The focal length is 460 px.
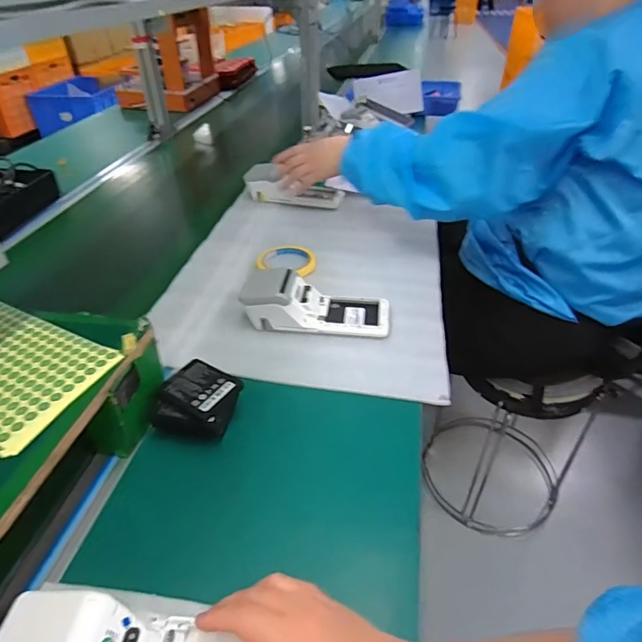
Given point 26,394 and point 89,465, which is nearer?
point 26,394

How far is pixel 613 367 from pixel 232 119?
6.977 feet

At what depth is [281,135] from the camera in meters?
2.436

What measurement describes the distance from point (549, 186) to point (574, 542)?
96.2cm

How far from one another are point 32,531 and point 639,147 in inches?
34.00

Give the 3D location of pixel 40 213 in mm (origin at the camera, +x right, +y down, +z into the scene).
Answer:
(-589, -226, 956)

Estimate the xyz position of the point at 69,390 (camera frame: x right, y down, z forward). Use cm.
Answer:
(-22.4, 6.2, 40.6)

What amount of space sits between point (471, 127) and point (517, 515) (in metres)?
1.042

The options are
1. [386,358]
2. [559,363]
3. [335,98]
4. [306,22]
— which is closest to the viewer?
[386,358]

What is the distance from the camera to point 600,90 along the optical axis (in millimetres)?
619

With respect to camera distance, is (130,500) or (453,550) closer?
(130,500)

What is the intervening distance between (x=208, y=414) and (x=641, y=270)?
26.74 inches

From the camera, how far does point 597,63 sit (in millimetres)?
642

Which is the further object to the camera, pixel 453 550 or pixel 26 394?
pixel 453 550

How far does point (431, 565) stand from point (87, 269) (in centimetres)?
114.9

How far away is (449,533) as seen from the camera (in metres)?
1.236

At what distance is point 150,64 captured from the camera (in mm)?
1219

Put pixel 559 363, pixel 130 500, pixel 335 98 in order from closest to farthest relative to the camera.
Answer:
pixel 130 500
pixel 559 363
pixel 335 98

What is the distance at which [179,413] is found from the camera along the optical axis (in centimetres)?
46.9

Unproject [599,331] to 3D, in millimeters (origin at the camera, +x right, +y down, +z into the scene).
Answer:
(504, 19, 824)

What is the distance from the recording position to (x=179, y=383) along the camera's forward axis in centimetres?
49.7

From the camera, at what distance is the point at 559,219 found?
71.8cm

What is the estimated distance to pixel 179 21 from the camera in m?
1.578
